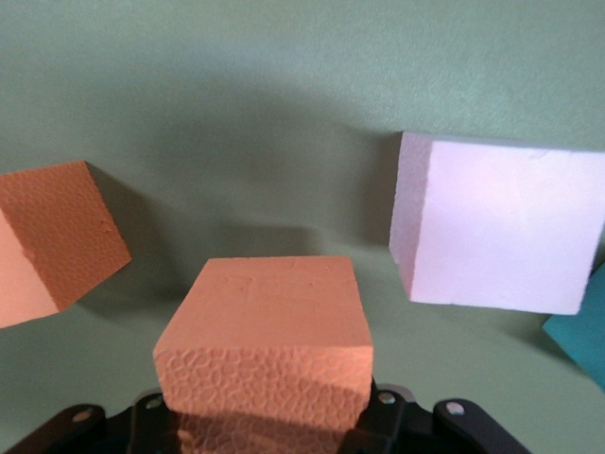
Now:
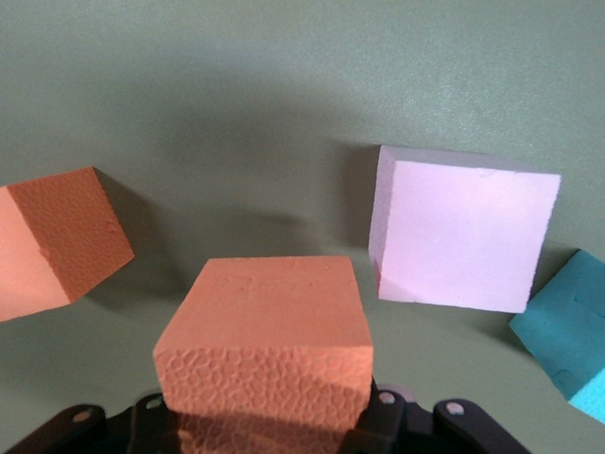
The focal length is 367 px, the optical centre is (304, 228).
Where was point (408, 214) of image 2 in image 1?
[446, 202]
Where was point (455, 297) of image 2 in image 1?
[498, 298]
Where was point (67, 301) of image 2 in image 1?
[55, 309]
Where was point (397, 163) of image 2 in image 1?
[433, 144]
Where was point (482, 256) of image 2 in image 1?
[530, 250]
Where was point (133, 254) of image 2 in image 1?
[130, 257]
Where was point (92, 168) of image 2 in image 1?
[83, 162]
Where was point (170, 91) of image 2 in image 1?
[170, 75]
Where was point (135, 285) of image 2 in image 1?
[132, 291]
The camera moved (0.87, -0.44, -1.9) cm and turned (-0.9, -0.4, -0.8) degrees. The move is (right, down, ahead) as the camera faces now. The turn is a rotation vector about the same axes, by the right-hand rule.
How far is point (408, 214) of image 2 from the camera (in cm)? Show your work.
In image 1: (446, 202)
Lens distortion: small
Without the rotation = (446, 202) rotated by (0.9, 0.4, 0.8) degrees = (450, 198)
Disparity in x = 450 − 408 = 42 px
Pixels from centre = 450 − 304 = 146 px
Depth = (focal length × move right − pixels from centre × move ahead) ÷ disparity = (367 × 0.87 − 146 × (-1.9)) ÷ 42 = (319.29 − (-277.4)) ÷ 42 = 596.69 ÷ 42 = 14.2 cm
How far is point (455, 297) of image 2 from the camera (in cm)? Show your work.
In image 1: (498, 298)
Lens distortion: small
Without the rotation = (498, 298) rotated by (0.9, 0.4, 0.8) degrees = (500, 295)
Disparity in x = 500 − 455 = 45 px
Pixels from centre = 500 − 304 = 196 px
Depth = (focal length × move right − pixels from centre × move ahead) ÷ disparity = (367 × 0.87 − 196 × (-1.9)) ÷ 45 = (319.29 − (-372.4)) ÷ 45 = 691.69 ÷ 45 = 15.4 cm
